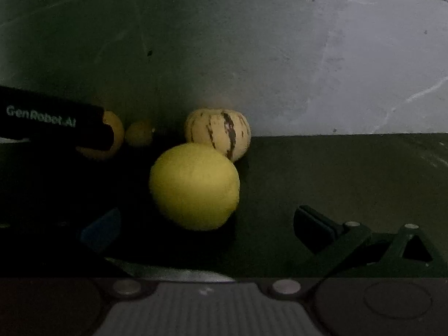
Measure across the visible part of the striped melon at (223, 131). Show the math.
True size ≈ 4.9 cm
Opposite edges: (187, 115), (250, 143)
Size in pixels = √((250 - 187)² + (143 - 115)²) = 69 px
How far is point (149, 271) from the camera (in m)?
0.148
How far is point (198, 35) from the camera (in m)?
0.176
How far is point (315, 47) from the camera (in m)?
0.174
